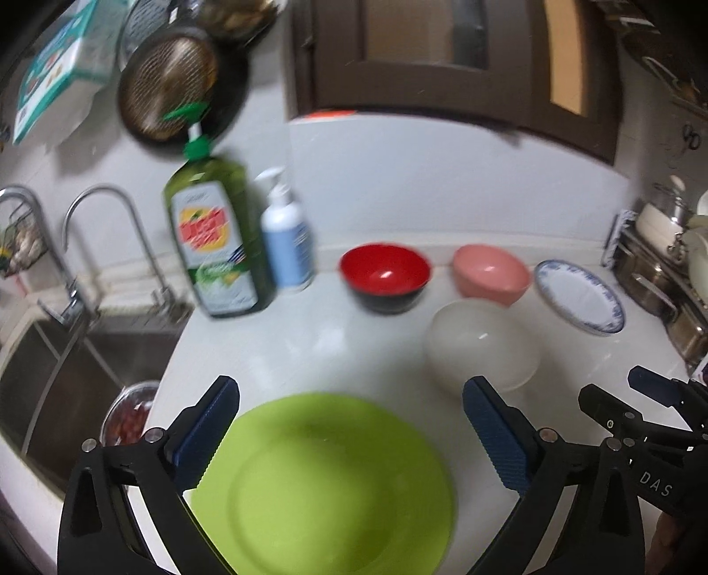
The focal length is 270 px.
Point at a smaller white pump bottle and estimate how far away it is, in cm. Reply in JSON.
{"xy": [286, 235], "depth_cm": 32.6}
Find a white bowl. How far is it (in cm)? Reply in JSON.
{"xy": [481, 345], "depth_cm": 29.6}
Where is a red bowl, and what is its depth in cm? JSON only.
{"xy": [384, 276], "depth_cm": 37.6}
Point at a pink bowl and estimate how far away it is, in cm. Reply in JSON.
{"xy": [490, 276], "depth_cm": 38.6}
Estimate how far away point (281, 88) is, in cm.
26.3
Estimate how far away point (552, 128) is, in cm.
33.3
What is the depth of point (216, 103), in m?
0.240
